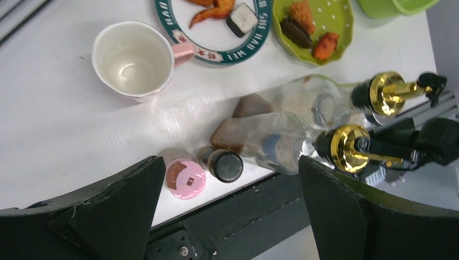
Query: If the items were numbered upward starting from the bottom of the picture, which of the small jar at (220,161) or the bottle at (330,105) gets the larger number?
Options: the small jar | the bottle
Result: the bottle
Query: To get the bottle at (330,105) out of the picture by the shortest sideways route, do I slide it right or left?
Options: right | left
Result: right
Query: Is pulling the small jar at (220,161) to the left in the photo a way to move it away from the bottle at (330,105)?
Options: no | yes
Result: yes
